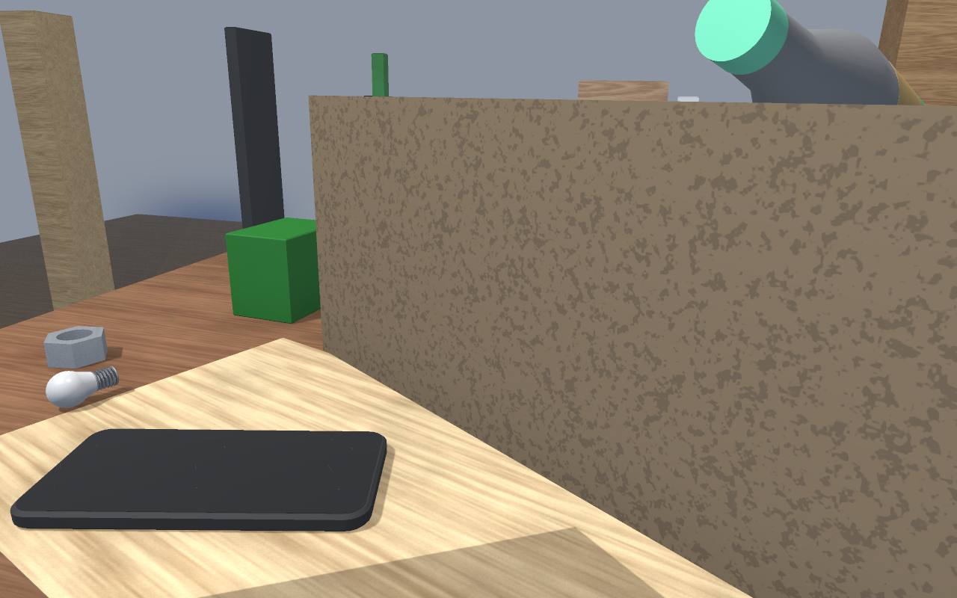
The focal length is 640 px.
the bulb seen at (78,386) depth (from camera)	35.3 cm
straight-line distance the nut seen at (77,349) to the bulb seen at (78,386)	6.8 cm
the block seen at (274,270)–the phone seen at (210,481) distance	23.7 cm
